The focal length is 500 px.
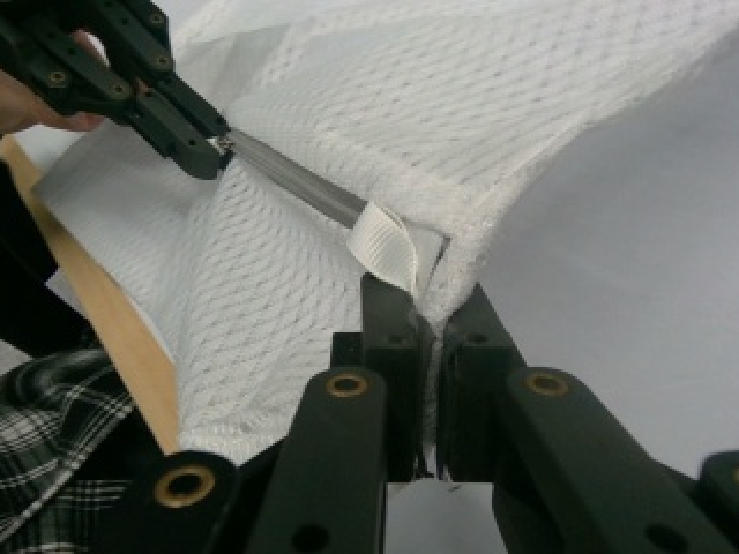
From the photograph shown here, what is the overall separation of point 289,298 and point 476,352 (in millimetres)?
102

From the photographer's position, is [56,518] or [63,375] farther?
[63,375]

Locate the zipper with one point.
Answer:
[294,183]

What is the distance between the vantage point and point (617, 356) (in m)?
0.151

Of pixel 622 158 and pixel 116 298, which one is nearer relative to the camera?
pixel 622 158

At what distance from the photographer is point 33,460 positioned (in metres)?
0.286

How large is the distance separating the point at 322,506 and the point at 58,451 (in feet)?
0.999

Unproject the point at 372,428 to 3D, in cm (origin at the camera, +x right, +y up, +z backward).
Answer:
(0.0, -1.9, -6.3)

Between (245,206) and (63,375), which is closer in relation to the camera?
(245,206)

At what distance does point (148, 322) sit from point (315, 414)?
0.208 metres

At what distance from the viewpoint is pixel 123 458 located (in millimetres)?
296

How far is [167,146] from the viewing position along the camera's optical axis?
20.9 cm

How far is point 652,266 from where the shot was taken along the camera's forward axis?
158mm

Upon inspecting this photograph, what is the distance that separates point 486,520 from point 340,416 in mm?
104

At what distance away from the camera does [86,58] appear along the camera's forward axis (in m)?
0.195

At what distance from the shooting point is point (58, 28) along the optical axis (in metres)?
0.200

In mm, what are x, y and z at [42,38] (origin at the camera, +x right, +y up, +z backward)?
(-124, 91, -190)

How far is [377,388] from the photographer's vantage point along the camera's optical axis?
0.071 m
